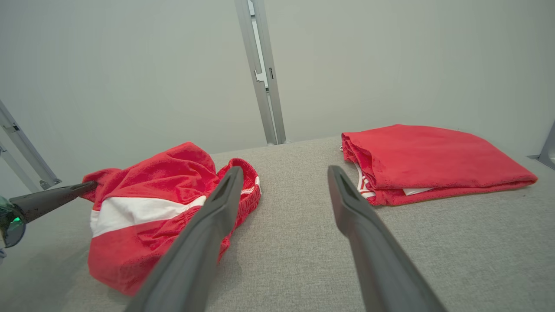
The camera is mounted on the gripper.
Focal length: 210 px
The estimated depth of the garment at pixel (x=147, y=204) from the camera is 20.8 cm.
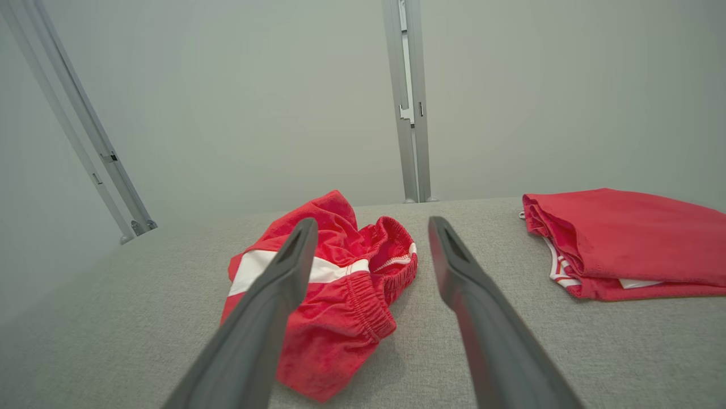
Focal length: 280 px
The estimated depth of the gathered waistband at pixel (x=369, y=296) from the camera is 20.5 cm.
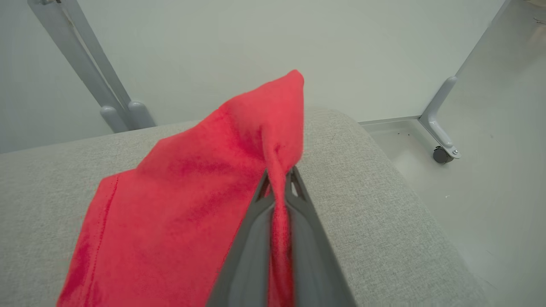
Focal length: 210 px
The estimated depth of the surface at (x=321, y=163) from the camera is 26.8 cm.
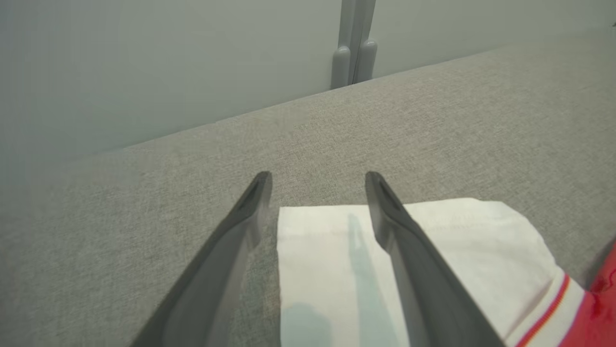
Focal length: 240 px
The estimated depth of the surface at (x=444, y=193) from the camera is 14.9 cm.
